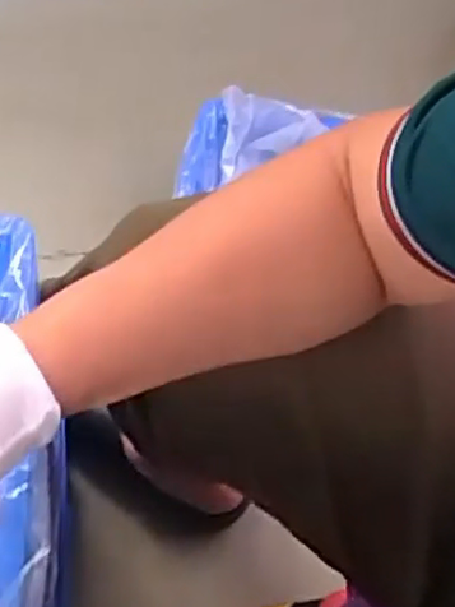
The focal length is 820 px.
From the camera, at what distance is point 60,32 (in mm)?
1146

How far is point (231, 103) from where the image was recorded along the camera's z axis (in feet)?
3.057

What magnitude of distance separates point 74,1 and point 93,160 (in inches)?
9.97

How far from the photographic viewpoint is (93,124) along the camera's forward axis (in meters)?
1.132

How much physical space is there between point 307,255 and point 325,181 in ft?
0.121

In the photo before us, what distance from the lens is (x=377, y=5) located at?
126.6cm

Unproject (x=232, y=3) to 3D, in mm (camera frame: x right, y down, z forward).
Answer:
(11, -467, 1222)

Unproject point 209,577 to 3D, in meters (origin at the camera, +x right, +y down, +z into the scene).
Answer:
(-0.020, 0.254, 0.839)

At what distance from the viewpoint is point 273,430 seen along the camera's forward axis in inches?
18.88

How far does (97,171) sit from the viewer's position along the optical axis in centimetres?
115.1

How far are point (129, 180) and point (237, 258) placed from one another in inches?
31.87

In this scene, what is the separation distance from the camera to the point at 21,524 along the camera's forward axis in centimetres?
43.6

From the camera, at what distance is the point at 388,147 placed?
0.388 meters

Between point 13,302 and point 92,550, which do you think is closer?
point 13,302

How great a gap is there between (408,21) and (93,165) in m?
0.561

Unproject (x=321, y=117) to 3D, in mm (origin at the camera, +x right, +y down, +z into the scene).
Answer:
(112, -220, 960)

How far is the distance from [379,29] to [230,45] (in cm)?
24.5

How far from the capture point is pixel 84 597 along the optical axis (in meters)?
0.811

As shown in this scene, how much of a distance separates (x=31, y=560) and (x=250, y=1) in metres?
0.999
